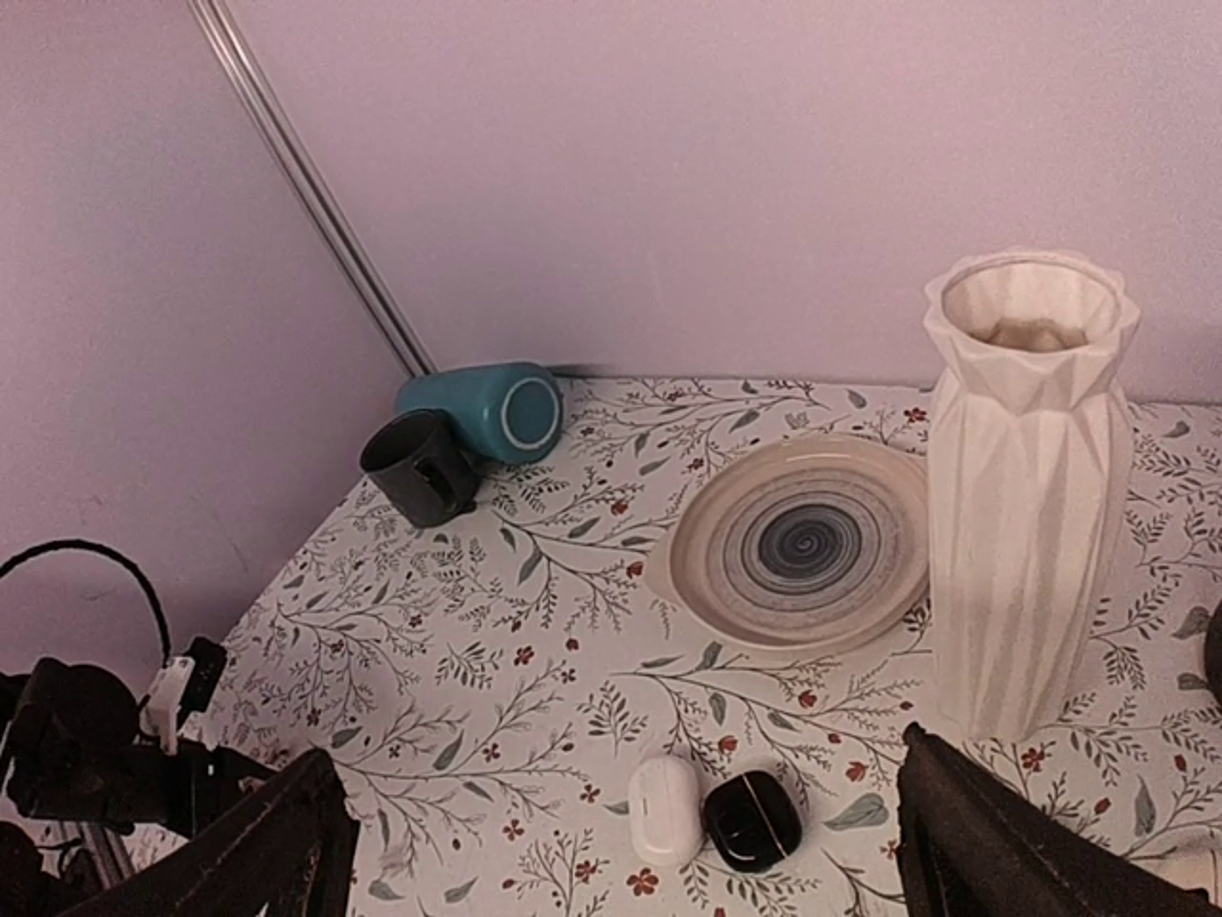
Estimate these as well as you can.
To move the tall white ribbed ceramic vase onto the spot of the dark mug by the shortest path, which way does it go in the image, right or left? left
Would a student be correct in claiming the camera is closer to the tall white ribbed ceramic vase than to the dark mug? yes
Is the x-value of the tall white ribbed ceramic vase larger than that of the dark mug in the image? yes
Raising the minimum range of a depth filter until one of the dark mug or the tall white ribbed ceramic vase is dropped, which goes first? the tall white ribbed ceramic vase
